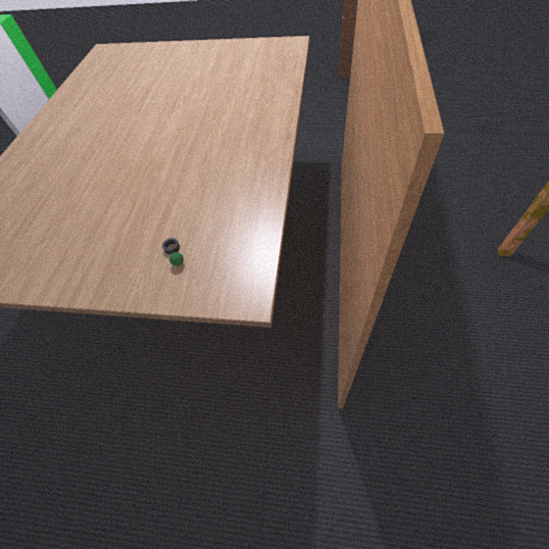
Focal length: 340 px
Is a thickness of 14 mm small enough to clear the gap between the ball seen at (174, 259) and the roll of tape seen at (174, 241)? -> Yes
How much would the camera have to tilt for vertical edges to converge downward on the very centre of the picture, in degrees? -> 34°
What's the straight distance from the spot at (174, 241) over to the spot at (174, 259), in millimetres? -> 83 mm
